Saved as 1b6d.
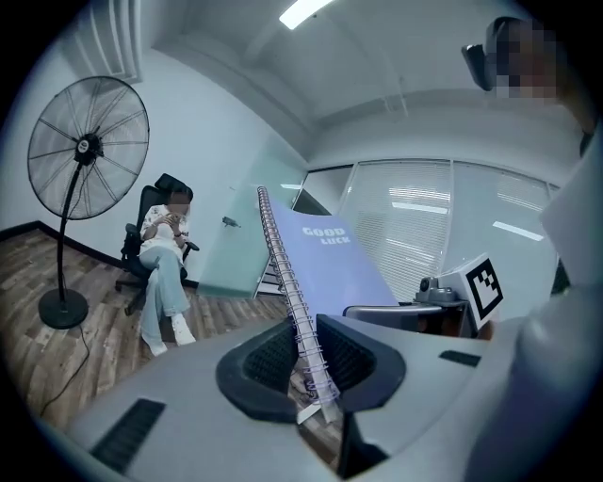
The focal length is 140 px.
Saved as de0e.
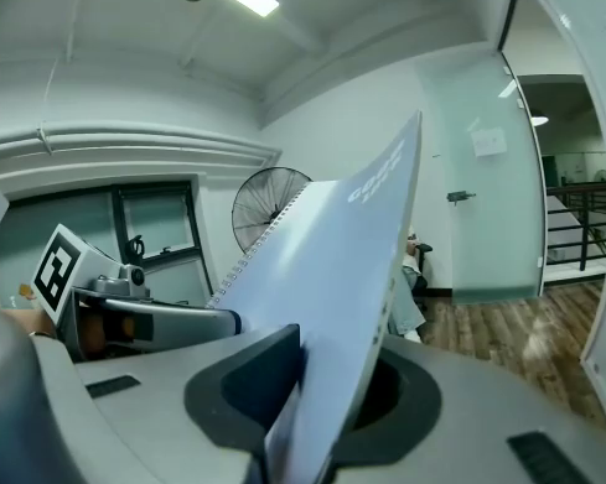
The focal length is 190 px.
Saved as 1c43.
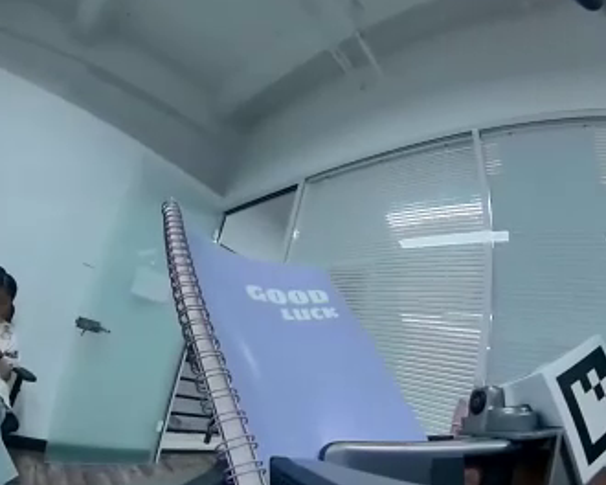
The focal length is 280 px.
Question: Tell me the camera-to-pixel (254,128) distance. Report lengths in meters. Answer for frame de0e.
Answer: Maybe 2.48 m.

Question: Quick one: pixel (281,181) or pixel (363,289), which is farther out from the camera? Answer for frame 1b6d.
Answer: The farther one is pixel (281,181).

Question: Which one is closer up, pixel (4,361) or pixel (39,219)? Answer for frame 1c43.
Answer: Pixel (4,361) is in front.

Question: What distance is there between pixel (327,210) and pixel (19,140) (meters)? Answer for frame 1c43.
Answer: The distance is about 2.09 m.

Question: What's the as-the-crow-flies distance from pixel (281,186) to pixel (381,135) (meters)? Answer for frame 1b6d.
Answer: I'd say 1.56 m.

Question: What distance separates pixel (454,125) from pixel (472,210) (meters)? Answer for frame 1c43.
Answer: My estimate is 0.54 m.

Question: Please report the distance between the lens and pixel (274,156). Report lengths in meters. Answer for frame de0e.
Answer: That's 2.48 m.

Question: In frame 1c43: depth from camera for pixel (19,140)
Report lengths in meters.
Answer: Pixel (19,140) sits about 1.30 m away.

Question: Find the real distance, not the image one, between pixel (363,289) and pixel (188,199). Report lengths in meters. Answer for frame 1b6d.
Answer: That's roughly 1.49 m.

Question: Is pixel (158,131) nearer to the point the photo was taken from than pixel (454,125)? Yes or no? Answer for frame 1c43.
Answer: No

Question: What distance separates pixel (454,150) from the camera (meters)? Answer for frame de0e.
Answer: Roughly 1.18 m from the viewpoint.

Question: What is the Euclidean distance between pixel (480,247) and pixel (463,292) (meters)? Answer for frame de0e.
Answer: Estimated: 0.44 m.

